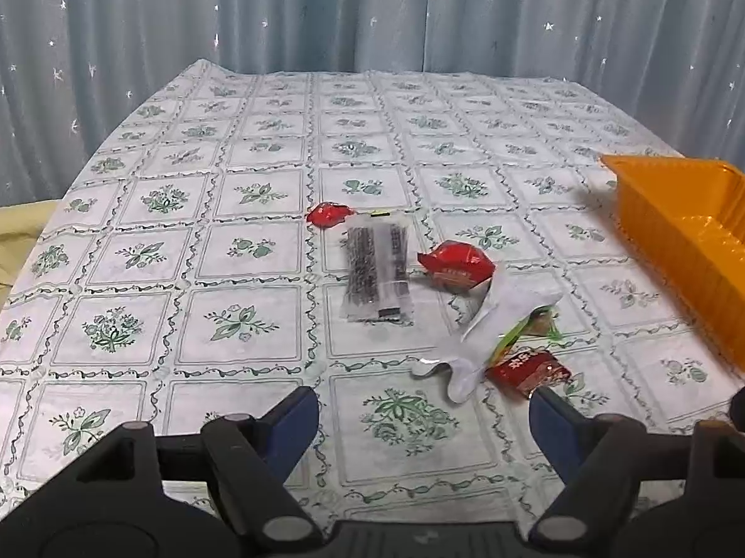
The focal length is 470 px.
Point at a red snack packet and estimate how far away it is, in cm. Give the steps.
Pixel: (463, 265)
Opposite edges: (417, 257), (493, 270)
Span in pixels = sqrt((493 - 417)^2 + (270 - 257)^2) = 77 px
Physical span ≈ 5.3 cm
Depth = focal length * physical span / span in pixels = 470 * 5.3 / 77 = 32.4 cm
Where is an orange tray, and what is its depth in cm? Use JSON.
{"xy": [725, 242], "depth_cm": 44.4}
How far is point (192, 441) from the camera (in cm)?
8.6
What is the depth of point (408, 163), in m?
0.492
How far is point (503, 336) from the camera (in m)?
0.282
